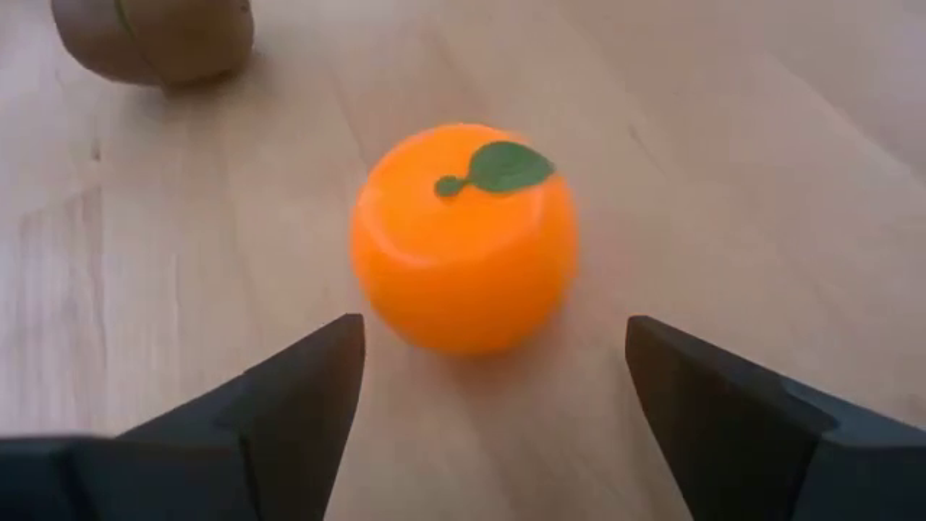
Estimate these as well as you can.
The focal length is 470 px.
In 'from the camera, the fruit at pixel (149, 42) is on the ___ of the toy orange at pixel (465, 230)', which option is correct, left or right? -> left
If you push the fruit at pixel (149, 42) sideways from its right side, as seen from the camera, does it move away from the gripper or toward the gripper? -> away from the gripper
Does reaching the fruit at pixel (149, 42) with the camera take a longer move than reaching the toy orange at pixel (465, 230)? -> yes
